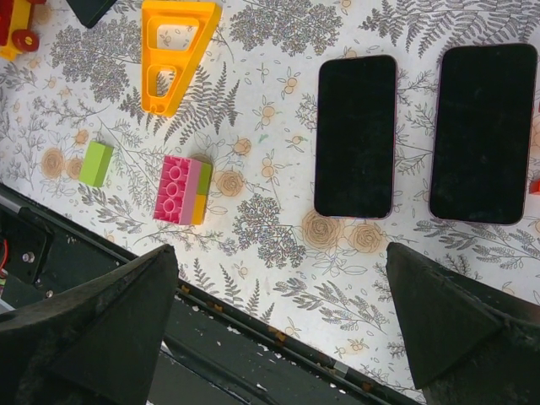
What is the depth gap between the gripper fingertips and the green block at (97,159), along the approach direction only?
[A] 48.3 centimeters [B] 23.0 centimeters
B
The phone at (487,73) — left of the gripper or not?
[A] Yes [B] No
B
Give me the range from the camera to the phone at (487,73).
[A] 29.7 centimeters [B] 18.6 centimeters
A
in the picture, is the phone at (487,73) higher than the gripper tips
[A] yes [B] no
A
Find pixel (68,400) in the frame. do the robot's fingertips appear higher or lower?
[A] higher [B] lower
A
